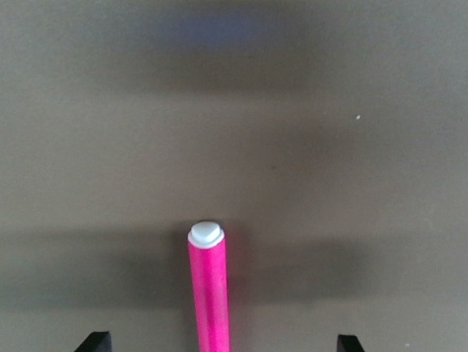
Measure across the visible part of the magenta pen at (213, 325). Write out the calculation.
Actual span ≈ 1.5 cm
Edges: (197, 327), (227, 325)
Apparent span = √((227 − 197)² + (327 − 325)²) = 30 px
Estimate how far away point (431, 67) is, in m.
0.142
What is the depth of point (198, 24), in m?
0.133
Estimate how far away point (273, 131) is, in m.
0.152
